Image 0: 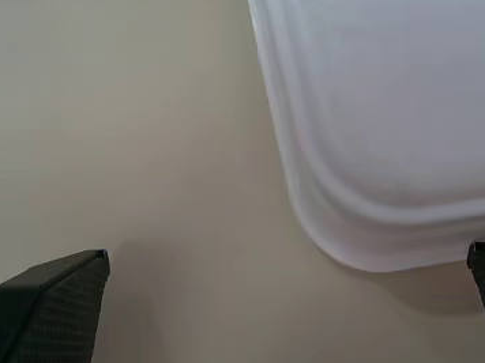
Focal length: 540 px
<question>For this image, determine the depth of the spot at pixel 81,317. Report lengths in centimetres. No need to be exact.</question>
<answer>9</answer>
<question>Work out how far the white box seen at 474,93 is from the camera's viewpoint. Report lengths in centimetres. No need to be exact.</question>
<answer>9</answer>
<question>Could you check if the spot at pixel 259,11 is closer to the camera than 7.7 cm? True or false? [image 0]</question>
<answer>false</answer>
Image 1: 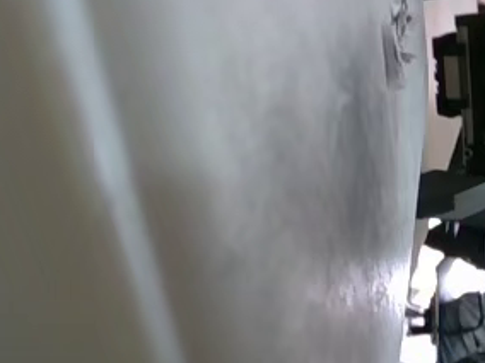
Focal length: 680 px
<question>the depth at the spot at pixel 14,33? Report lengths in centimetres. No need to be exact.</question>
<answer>6</answer>
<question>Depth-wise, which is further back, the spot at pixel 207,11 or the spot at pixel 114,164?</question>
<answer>spot at pixel 207,11</answer>
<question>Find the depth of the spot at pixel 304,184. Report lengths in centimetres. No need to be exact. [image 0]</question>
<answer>10</answer>
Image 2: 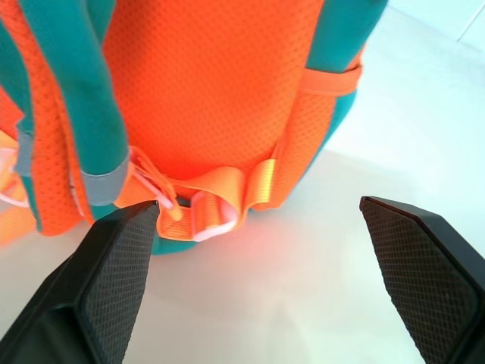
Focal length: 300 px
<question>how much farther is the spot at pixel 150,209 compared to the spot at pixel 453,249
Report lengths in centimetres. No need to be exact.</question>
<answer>3</answer>
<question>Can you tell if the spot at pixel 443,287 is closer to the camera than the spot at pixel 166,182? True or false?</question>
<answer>true</answer>
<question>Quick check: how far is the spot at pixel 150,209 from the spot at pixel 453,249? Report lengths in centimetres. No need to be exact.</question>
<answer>8</answer>
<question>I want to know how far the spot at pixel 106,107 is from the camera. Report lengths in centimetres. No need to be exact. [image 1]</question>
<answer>7</answer>
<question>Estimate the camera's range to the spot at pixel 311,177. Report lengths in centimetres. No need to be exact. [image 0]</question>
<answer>9</answer>
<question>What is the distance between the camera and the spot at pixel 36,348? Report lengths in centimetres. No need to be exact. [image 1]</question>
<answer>7</answer>
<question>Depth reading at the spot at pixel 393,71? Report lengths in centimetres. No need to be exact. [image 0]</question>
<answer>9</answer>
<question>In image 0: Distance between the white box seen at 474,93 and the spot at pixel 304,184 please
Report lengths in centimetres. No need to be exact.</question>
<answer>3</answer>
